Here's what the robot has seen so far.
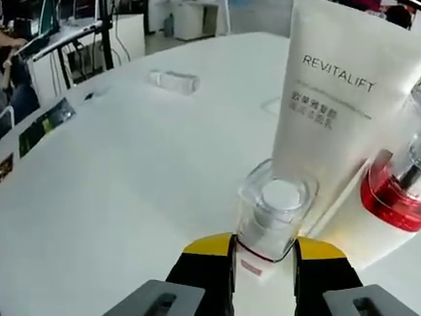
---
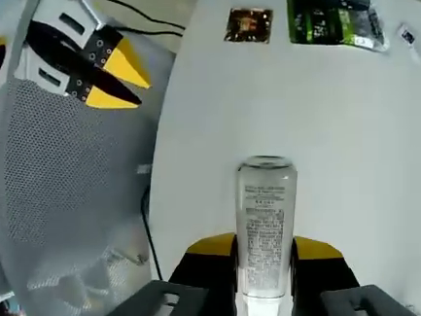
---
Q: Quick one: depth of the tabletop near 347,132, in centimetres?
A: The depth is 19.9 cm.
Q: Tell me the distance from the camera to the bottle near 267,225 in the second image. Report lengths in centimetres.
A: It's about 8.9 cm away.
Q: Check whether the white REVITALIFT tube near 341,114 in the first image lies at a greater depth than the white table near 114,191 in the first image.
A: no
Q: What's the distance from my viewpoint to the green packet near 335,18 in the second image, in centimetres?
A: I'd say 19.9 cm.
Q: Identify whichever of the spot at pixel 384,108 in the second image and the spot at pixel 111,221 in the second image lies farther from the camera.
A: It would be the spot at pixel 111,221 in the second image.
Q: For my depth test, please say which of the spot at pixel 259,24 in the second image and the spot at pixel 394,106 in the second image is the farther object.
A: That would be the spot at pixel 259,24 in the second image.
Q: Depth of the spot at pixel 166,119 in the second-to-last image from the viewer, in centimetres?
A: About 31.5 cm.
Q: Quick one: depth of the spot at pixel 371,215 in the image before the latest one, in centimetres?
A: I'd say 6.4 cm.
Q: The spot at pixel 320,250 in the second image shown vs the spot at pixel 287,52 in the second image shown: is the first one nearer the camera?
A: yes
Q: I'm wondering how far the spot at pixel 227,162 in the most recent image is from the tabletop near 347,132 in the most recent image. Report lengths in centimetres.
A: The distance is about 14.6 cm.
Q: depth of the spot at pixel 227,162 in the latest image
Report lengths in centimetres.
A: About 23.8 cm.
